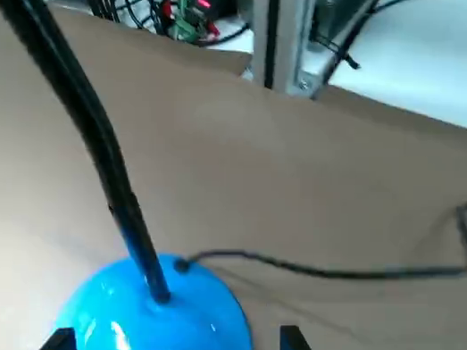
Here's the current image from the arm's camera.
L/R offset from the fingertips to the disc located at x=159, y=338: 1.8 centimeters left.
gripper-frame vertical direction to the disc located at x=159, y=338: Down.
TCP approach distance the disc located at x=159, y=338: 6.1 centimeters.
